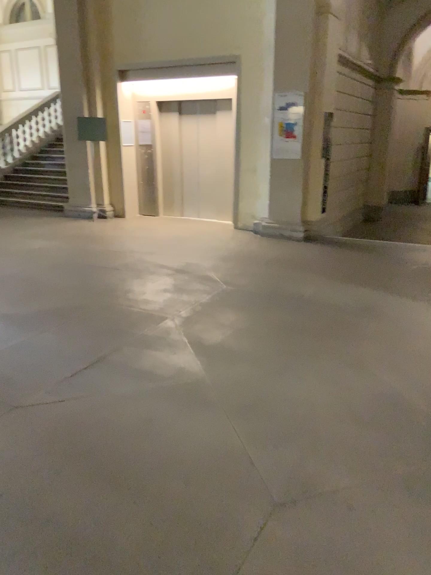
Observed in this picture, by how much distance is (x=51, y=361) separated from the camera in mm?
3307

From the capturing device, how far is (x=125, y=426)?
8.42ft

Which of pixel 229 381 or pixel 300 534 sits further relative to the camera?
pixel 229 381

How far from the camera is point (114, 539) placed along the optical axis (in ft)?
6.08

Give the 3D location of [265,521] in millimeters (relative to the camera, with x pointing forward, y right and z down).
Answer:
(1945, 204, 974)

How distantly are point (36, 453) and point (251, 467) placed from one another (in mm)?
1049

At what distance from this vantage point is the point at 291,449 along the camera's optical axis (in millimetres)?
2396

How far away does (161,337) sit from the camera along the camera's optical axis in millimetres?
3732

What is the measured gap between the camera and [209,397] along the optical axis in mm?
2871

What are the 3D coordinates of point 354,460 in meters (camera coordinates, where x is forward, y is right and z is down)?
(2.31, 0.68, 0.86)

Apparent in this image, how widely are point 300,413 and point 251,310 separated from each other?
164 centimetres

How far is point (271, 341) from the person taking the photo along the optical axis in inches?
144

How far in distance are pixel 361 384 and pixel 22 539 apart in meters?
2.08

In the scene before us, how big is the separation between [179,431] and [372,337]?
188cm

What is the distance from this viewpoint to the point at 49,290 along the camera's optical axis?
475 cm

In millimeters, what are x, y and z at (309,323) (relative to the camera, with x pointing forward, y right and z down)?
(3979, 791, 351)

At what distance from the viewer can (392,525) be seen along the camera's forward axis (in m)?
1.93

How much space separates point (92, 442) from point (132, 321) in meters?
1.68

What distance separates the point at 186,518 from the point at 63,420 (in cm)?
100
